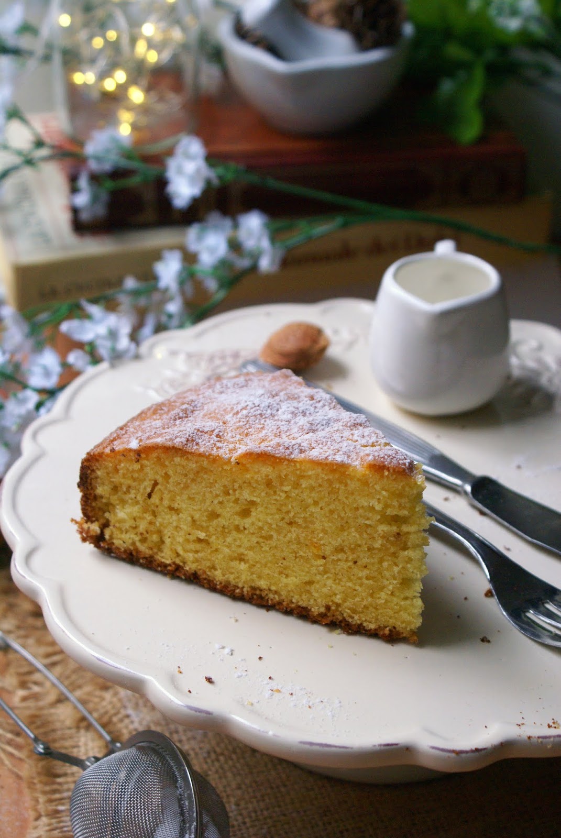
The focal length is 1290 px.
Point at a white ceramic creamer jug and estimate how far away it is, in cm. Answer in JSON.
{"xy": [440, 331], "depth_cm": 52.5}
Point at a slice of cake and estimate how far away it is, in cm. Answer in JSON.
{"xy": [264, 501], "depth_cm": 46.0}
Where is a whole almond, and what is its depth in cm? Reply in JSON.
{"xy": [295, 346], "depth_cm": 56.2}
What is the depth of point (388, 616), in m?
0.46
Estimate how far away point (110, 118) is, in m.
0.72
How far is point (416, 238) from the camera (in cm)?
72.1
